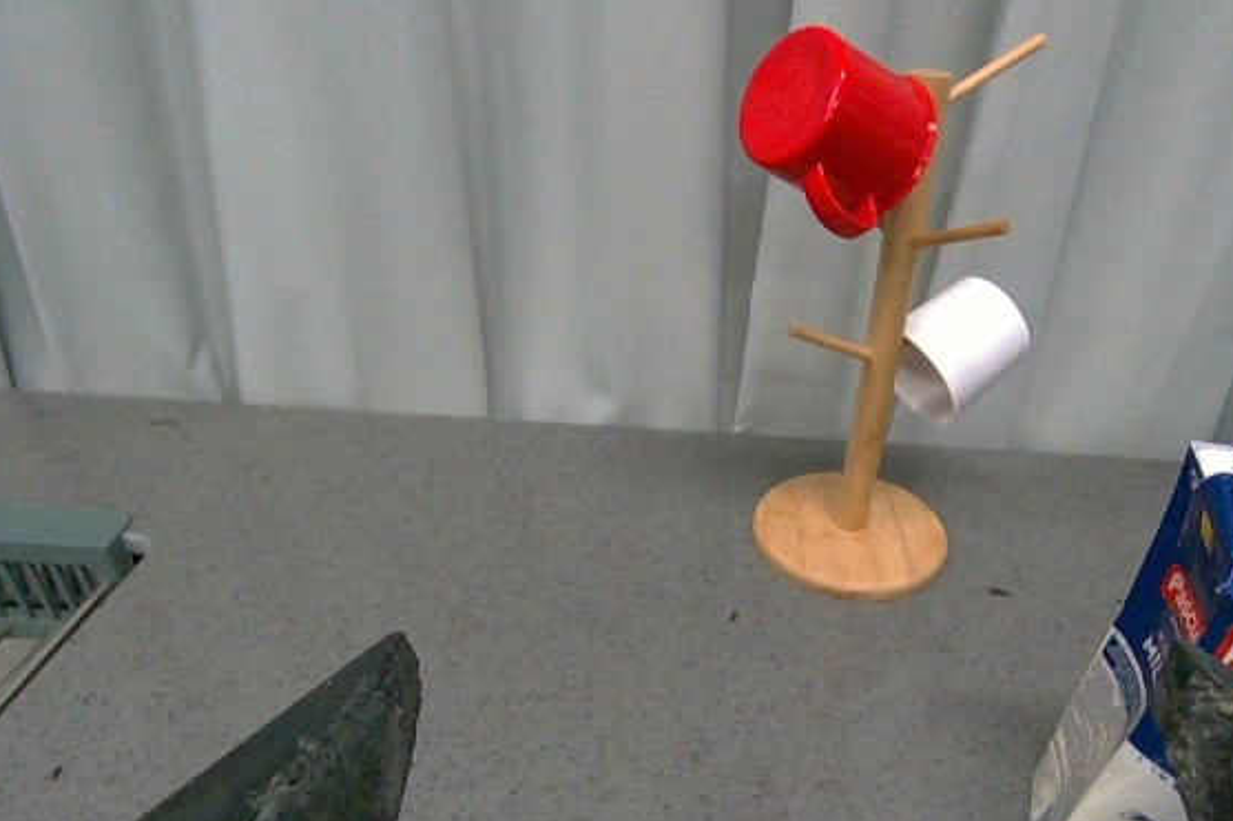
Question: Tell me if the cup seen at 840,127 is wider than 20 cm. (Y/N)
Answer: N.

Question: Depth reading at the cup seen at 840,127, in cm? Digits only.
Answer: 38.8

